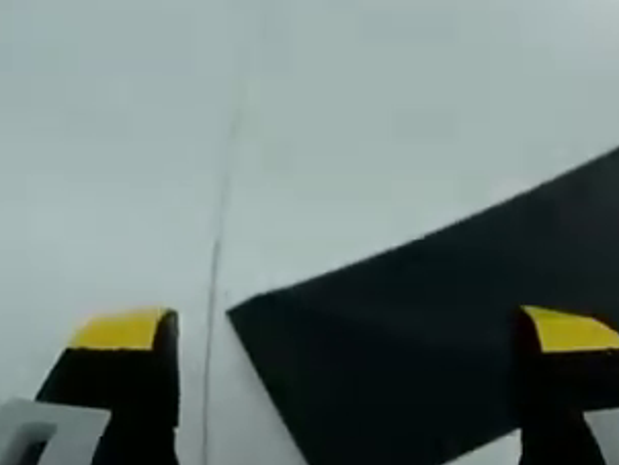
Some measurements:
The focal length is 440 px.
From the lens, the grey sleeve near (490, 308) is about 17.3 centimetres away.
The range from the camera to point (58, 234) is 16.0 centimetres.
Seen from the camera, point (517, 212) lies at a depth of 19.6 centimetres.
